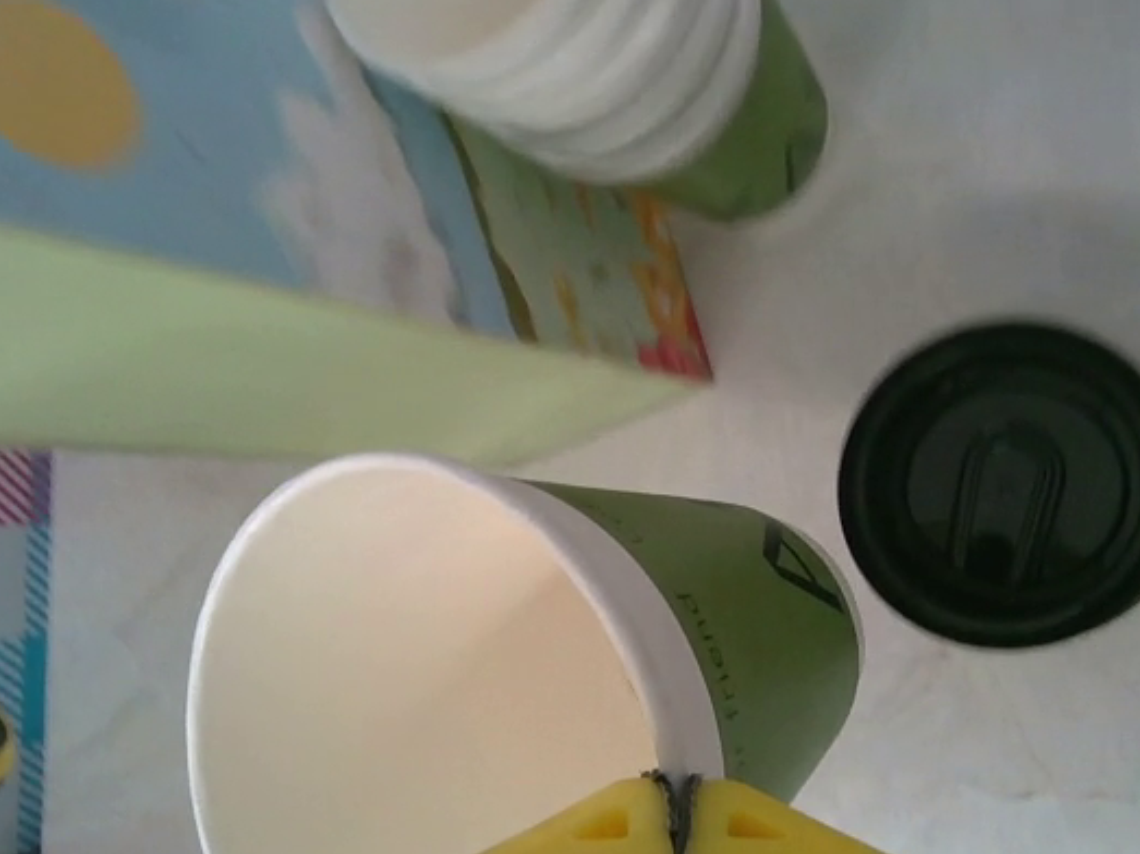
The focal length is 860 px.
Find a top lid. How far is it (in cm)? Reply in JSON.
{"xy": [1016, 478], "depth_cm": 24.9}
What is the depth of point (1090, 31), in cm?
28.2
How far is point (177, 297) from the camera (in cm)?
17.6
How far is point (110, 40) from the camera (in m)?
0.158
